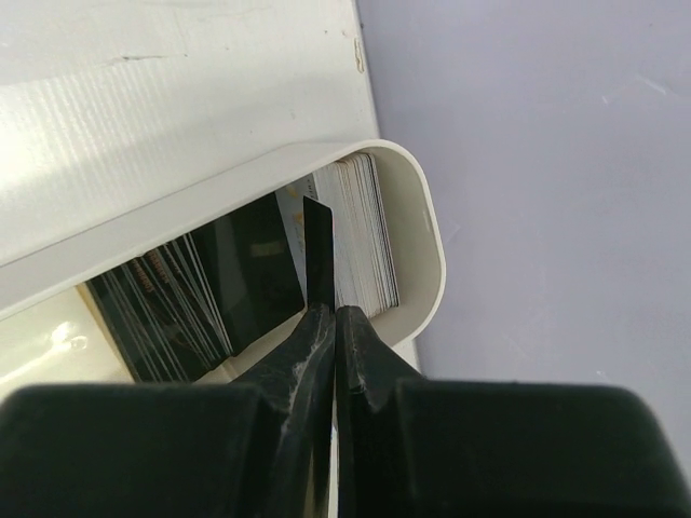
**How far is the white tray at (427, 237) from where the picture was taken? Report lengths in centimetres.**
Somewhere near 21.5 centimetres.

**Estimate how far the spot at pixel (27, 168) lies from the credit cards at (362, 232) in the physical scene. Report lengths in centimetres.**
15.4 centimetres or so.

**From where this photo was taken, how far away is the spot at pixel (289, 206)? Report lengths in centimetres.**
It's about 22.6 centimetres away.

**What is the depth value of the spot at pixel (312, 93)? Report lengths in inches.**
I'd estimate 9.6 inches.

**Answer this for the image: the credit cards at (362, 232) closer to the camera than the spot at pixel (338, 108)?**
Yes.

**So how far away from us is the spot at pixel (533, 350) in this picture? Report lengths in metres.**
The spot at pixel (533, 350) sits about 0.289 metres away.

